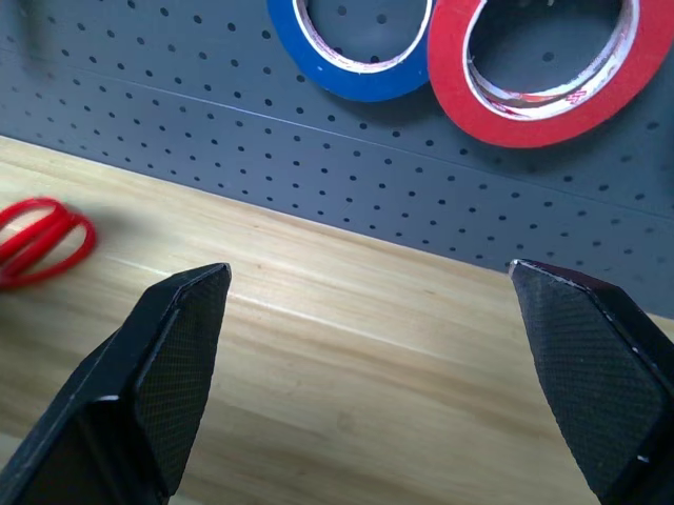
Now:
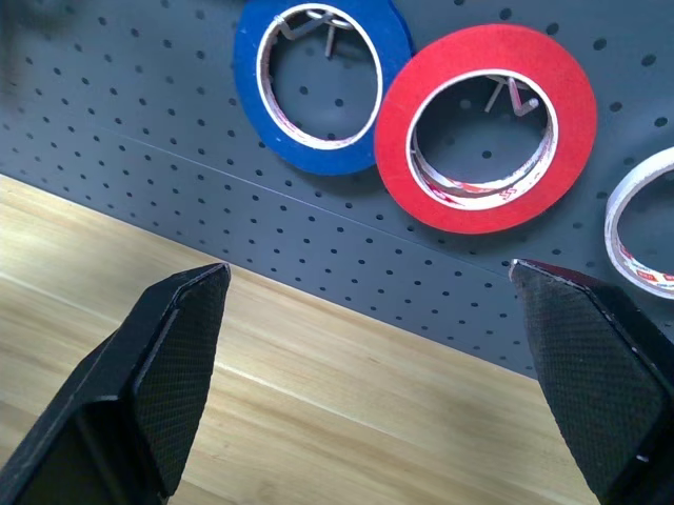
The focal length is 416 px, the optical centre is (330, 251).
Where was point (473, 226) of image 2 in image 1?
[536, 138]
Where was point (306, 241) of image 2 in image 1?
[353, 178]
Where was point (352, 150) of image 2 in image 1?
[401, 70]
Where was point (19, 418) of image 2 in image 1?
hidden
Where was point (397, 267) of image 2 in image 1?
[450, 195]
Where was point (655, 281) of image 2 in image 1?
out of view
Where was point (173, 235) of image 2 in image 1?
[215, 188]
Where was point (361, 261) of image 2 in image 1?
[411, 193]
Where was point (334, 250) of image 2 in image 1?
[382, 185]
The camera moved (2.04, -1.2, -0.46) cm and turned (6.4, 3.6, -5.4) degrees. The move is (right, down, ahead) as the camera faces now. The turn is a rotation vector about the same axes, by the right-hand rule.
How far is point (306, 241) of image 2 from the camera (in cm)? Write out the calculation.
Same point in image 1: (353, 178)
Lens distortion: small
Without the rotation = (353, 178) rotated by (-6.4, -3.6, 5.4) degrees = (331, 226)
Disparity in x = 331 − 306 = 25 px
Pixels from centre = 331 − 330 = 1 px
Depth = (focal length × move right − pixels from centre × move ahead) / disparity = (416 × 2.04 − 1 × (-0.46)) / 25 = (848.64 − (-0.46)) / 25 = 849.1 / 25 = 34.0 cm
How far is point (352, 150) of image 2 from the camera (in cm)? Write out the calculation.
Same point in image 1: (401, 70)
Lens distortion: small
Without the rotation = (401, 70) rotated by (-6.4, -3.6, 5.4) degrees = (386, 130)
Disparity in x = 386 − 352 = 34 px
Pixels from centre = 386 − 330 = 56 px
Depth = (focal length × move right − pixels from centre × move ahead) / disparity = (416 × 2.04 − 56 × (-0.46)) / 34 = (848.64 − (-25.76)) / 34 = 874.4 / 34 = 25.7 cm
